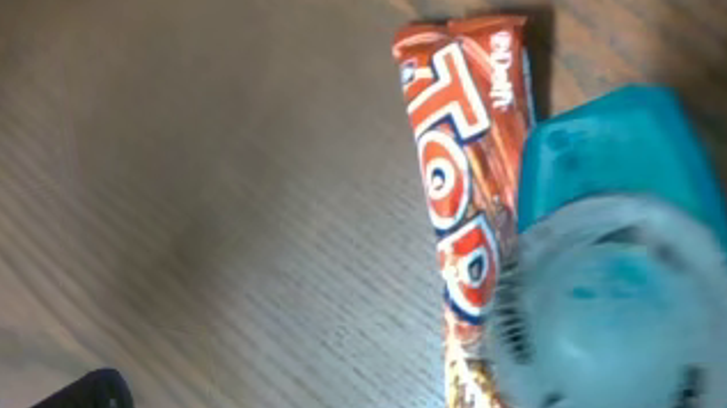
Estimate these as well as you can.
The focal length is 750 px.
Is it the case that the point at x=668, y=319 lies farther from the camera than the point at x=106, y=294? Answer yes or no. no
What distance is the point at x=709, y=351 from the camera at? 7.8 cm
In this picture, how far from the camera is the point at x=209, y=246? 30.3 cm
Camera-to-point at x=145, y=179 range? 31.3 cm
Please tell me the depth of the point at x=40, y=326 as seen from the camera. 33.1 cm
